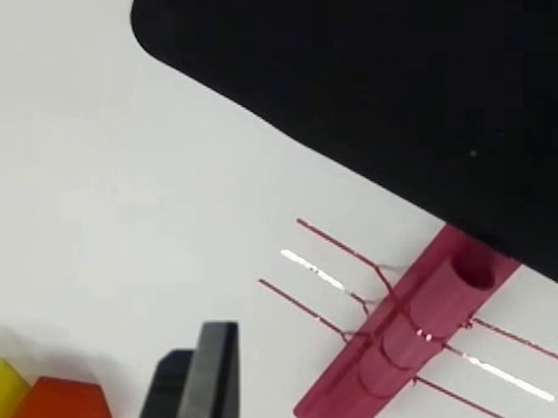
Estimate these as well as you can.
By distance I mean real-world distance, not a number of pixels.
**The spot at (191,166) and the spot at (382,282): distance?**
Somewhere around 0.12 m.

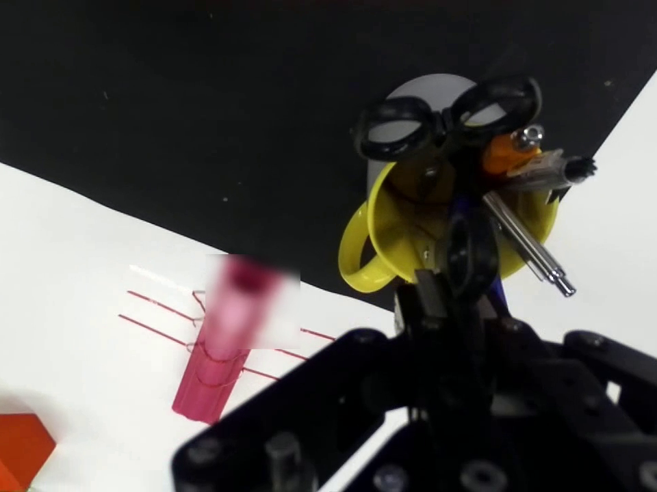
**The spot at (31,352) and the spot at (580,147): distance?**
Somewhere around 0.46 m.

